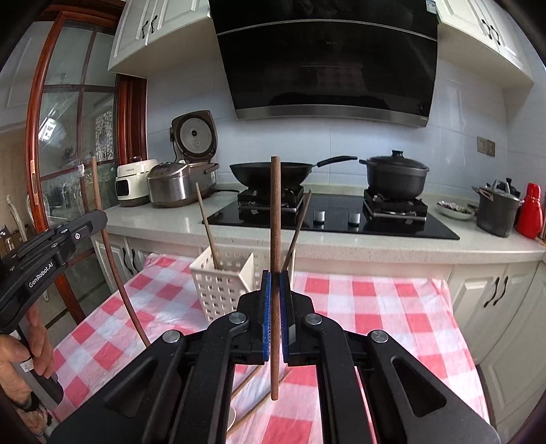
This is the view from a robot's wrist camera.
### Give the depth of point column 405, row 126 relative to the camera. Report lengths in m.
0.812m.

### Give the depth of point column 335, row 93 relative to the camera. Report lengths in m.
0.731m.

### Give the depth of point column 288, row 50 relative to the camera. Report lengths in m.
0.619m.

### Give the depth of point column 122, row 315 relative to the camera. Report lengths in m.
0.357m.

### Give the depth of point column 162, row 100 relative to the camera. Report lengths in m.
1.047m.

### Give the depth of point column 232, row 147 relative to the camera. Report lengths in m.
1.063m.

